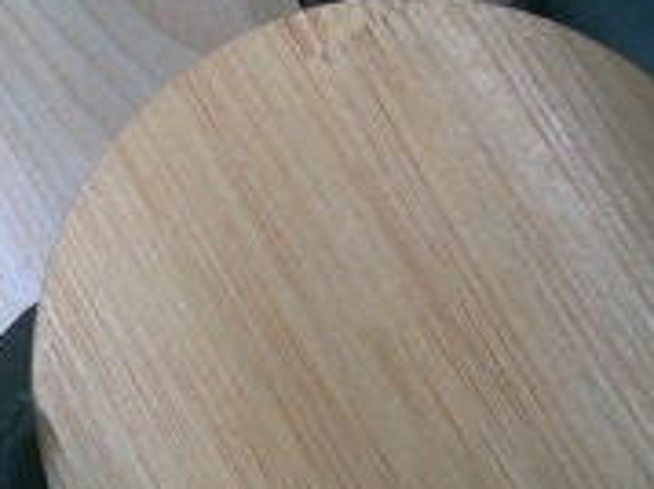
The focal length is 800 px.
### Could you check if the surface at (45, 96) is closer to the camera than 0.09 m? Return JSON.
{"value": false}

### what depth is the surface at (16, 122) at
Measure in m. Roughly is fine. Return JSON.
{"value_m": 0.22}

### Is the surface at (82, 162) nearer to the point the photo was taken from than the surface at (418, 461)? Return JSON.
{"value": false}

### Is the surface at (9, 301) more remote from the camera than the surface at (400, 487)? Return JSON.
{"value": true}

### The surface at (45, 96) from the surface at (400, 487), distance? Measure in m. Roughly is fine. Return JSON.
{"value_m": 0.19}

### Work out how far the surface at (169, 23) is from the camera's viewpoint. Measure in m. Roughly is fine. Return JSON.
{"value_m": 0.23}

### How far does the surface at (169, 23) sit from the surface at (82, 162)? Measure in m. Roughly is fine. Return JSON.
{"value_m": 0.05}

